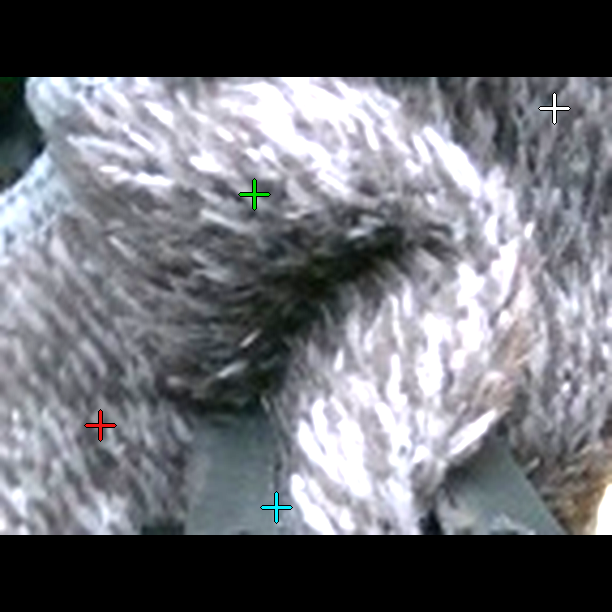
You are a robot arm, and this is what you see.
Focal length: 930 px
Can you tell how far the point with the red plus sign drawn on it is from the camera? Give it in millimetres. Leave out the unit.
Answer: 84
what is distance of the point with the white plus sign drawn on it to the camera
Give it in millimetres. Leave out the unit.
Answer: 87
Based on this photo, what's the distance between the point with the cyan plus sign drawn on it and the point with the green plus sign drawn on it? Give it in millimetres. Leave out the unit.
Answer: 25
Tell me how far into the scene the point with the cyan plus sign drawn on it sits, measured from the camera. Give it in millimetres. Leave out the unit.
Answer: 75
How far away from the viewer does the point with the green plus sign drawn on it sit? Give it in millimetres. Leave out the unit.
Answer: 76
